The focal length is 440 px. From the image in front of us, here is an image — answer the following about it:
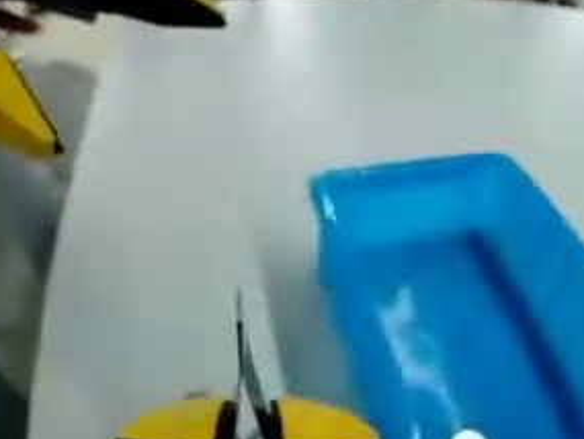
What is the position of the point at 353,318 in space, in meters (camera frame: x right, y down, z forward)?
(0.026, 0.042, 0.178)

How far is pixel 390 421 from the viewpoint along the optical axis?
14.1cm

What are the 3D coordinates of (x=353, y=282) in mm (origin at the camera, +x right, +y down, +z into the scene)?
(25, 25, 171)

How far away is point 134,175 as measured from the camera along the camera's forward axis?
0.298 meters

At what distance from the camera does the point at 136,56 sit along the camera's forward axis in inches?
18.67

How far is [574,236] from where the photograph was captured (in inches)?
7.03

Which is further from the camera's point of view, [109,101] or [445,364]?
[109,101]

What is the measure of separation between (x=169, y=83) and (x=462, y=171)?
0.307m

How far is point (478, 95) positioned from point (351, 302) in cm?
32.2

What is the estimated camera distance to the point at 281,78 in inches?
16.34

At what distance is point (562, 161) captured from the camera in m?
0.321

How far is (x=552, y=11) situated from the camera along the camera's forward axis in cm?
73.2

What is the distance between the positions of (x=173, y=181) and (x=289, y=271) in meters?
0.113

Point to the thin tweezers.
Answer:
[242,370]

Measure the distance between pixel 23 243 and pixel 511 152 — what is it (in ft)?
1.226

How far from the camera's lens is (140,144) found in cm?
32.8

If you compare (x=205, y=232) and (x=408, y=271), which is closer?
(x=408, y=271)

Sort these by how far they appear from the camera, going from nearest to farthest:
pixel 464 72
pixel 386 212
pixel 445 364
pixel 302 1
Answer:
1. pixel 445 364
2. pixel 386 212
3. pixel 464 72
4. pixel 302 1
